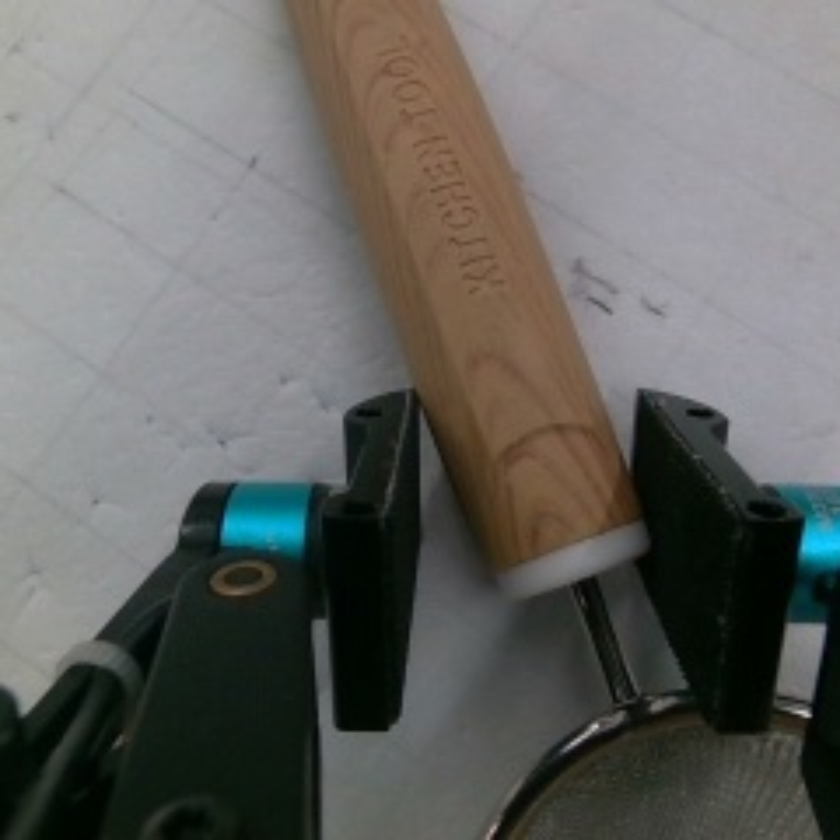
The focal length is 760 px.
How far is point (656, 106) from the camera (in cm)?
11.9
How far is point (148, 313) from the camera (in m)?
0.12
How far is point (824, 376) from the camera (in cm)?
11.2
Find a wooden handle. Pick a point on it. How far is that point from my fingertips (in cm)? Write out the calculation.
Where the fingertips would meet: pixel (520, 470), depth ~ 11.4 cm
Wooden handle: pixel (498, 365), depth ~ 8.8 cm
Forward = object depth - fingertip depth = 8.8 - 11.4 = -2.6 cm
Right of the fingertips ~ -0.5 cm
Down from the fingertips ~ -1.4 cm
Total distance = sqrt(forward**2 + right**2 + down**2) = sqrt((-2.6)**2 + (-0.5)**2 + (-1.4)**2) = 3.0 cm
